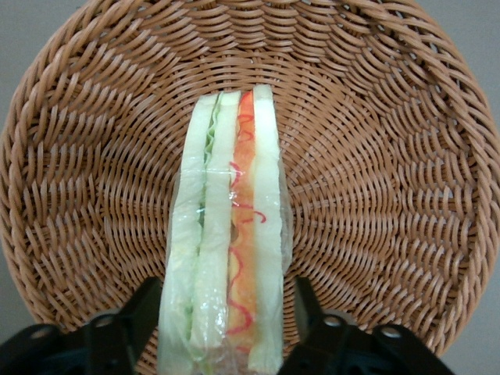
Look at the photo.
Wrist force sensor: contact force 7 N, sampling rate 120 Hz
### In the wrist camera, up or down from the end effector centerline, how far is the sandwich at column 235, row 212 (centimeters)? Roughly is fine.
Up by 5 cm

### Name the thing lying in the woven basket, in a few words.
a sandwich in clear wrapping

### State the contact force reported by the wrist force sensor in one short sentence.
The contact force is 7 N.

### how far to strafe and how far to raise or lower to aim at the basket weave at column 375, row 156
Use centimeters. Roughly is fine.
Right by 10 cm, up by 7 cm

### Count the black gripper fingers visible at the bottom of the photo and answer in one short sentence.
There are two black gripper fingers.

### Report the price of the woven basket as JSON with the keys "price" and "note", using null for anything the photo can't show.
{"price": null, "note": "The price can't be told from the photo."}

